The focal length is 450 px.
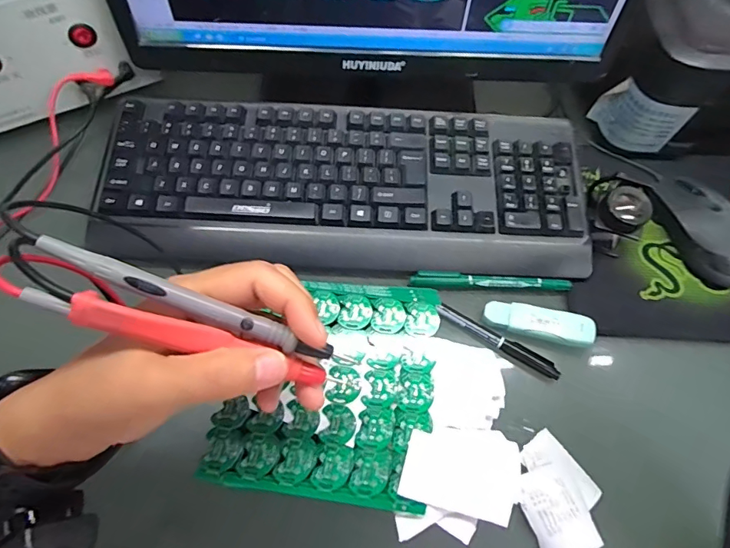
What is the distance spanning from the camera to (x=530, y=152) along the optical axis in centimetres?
42.1

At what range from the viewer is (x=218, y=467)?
245 mm

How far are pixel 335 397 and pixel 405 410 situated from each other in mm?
40

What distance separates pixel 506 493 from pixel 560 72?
0.37 metres

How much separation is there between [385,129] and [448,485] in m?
0.31

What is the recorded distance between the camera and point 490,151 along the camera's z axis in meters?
0.42

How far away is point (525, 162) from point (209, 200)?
28.6 centimetres

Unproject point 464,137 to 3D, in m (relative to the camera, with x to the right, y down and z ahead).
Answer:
(0.093, -0.128, 0.423)

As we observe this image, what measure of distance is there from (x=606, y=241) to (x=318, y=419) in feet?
1.08

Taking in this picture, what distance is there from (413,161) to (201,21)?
0.22 m

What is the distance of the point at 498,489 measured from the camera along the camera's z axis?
0.23 meters

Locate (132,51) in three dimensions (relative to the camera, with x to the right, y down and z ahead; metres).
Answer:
(-0.210, -0.201, 0.405)

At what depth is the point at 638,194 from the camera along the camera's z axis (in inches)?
15.19

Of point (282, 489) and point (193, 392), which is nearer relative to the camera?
point (193, 392)

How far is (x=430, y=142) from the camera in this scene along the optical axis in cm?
42.0

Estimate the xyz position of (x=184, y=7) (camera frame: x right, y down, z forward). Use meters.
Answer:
(-0.151, -0.223, 0.374)

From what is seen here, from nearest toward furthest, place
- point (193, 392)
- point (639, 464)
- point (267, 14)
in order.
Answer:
point (193, 392)
point (639, 464)
point (267, 14)

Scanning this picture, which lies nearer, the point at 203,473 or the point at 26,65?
the point at 203,473

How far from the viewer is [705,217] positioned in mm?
407

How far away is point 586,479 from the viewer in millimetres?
331

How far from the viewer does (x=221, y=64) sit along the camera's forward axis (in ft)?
1.46

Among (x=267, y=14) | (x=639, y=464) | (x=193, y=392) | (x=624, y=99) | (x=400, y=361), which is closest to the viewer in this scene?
(x=193, y=392)

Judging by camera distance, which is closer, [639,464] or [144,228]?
[639,464]
